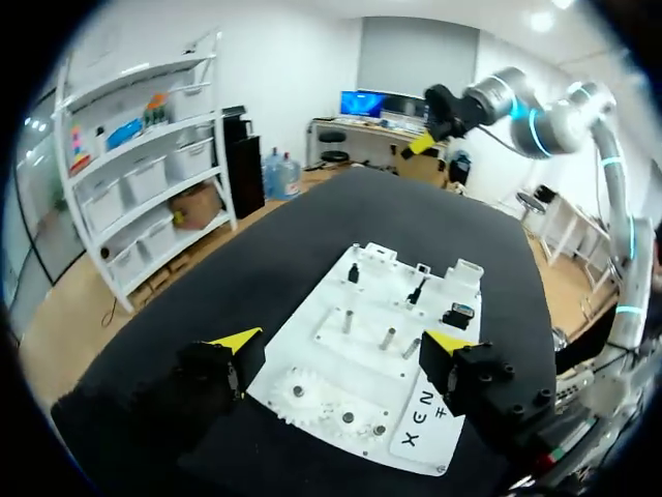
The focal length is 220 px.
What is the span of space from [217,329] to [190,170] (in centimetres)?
131.9

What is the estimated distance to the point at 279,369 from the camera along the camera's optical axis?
0.696ft

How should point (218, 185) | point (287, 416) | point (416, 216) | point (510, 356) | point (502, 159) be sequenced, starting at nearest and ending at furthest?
point (287, 416), point (510, 356), point (416, 216), point (218, 185), point (502, 159)

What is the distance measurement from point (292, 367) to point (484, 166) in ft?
10.01

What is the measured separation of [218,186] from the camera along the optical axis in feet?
4.68

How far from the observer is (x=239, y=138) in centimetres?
143.3

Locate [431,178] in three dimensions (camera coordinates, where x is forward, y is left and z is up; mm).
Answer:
(1446, -670, 550)

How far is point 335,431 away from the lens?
0.518 feet

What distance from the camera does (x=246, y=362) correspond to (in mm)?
88

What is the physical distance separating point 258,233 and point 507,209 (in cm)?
309.9

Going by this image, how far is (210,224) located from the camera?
144.4 centimetres

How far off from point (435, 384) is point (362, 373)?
0.488 feet

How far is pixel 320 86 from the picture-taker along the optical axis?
218.2 cm

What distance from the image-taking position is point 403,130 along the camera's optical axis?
2.21 m

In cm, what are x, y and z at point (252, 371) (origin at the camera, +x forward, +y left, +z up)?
(9.4, 4.5, -6.1)

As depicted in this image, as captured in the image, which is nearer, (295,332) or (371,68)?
(295,332)

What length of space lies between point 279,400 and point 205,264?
0.28 meters

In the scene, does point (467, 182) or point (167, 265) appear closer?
point (167, 265)

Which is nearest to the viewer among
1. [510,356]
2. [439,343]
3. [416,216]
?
[439,343]

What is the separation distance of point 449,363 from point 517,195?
89.68 inches

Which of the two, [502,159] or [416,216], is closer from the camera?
[416,216]

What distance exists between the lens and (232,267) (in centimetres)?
34.3

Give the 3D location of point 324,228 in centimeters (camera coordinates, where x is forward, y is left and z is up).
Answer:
(45.4, 3.5, 5.2)
